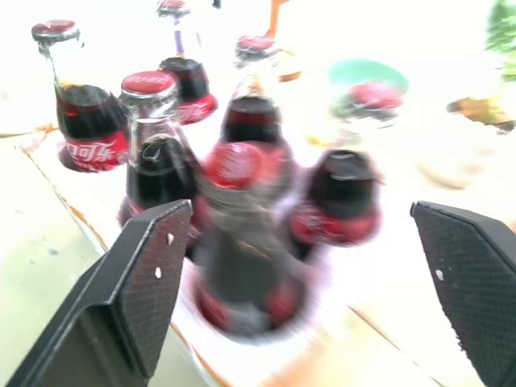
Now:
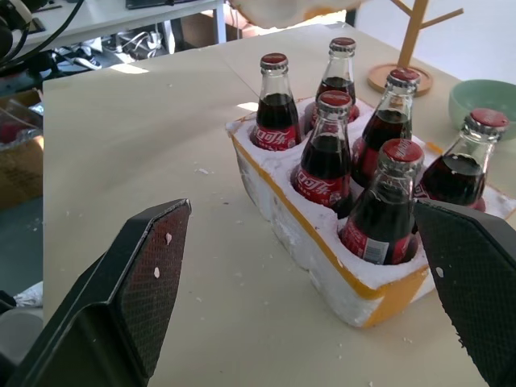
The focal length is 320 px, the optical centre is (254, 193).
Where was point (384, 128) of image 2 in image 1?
[243, 123]
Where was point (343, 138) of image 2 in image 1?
[181, 144]
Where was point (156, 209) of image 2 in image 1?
on the gripper
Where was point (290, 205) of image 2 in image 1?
hidden
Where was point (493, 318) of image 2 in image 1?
on the gripper
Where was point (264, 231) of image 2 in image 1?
hidden
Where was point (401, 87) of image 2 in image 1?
[253, 61]
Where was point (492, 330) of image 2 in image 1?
on the gripper
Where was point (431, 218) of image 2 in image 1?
on the gripper
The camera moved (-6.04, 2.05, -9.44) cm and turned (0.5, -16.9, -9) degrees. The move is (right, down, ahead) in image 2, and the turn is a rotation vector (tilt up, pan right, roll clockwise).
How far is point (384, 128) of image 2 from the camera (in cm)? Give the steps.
Same point in image 1: (243, 123)
Lens distortion: small
With the camera's turn undone = (243, 123) rotated by (-0.5, 16.9, 9) degrees = (350, 130)
Disparity in x = 350 - 384 = -34 px
Pixels from centre = 350 - 254 = 96 px
Depth = (focal length * move right - pixels from centre * move ahead) / disparity = (320 * (-6.04) - 96 * (-9.44)) / (-34) = (-1932.8 - (-906.24)) / (-34) = -1026.56 / (-34) = 30.2 cm
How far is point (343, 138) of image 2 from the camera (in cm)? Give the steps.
Same point in image 1: (181, 144)
Lens distortion: small
With the camera's turn undone = (181, 144) rotated by (-0.5, 16.9, 9) degrees = (284, 145)
Disparity in x = 284 - 343 = -59 px
Pixels from centre = 284 - 254 = 30 px
Depth = (focal length * move right - pixels from centre * move ahead) / disparity = (320 * (-6.04) - 30 * (-9.44)) / (-59) = (-1932.8 - (-283.2)) / (-59) = -1649.6 / (-59) = 28.0 cm
